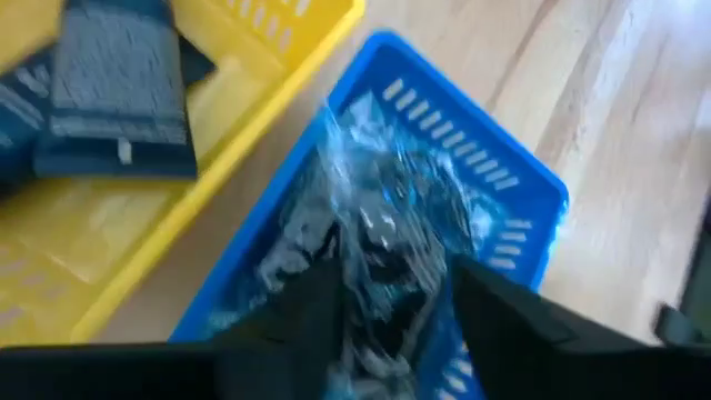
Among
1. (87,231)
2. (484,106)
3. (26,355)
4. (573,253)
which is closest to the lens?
(26,355)

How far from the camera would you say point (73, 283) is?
130mm

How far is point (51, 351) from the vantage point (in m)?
0.036

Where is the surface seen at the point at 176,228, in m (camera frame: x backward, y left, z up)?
(-0.099, 0.050, -0.007)

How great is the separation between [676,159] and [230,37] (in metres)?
0.359

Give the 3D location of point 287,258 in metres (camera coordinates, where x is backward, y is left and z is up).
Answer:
(-0.108, 0.021, -0.016)

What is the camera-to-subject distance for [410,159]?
0.406 feet

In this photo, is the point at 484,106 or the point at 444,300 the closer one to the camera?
the point at 444,300

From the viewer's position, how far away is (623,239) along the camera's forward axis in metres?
0.265

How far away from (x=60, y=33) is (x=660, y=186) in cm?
38.6

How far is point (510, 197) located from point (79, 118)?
172mm

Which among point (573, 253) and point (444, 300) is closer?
point (444, 300)

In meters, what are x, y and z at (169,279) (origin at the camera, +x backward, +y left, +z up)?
(-0.145, 0.077, -0.030)

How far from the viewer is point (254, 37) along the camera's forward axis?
164 mm

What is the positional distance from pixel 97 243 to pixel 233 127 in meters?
0.070

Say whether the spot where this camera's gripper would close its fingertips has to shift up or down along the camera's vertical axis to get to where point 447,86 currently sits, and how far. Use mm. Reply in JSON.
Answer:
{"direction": "up", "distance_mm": 65}

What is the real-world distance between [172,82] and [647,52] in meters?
0.364

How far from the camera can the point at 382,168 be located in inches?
4.59

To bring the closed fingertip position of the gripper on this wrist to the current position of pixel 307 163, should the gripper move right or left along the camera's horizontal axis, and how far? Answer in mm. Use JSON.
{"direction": "left", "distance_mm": 26}

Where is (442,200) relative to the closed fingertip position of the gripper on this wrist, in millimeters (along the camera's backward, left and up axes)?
(-15, -19, 20)

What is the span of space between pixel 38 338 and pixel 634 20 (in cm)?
43.1

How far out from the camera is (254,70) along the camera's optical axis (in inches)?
6.48

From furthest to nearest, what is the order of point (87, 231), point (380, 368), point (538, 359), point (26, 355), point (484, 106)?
point (484, 106), point (87, 231), point (380, 368), point (538, 359), point (26, 355)

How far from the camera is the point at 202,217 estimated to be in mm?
152

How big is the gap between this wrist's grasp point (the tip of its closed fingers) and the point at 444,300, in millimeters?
21

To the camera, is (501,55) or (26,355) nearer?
(26,355)

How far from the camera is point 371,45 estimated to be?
13.0 centimetres
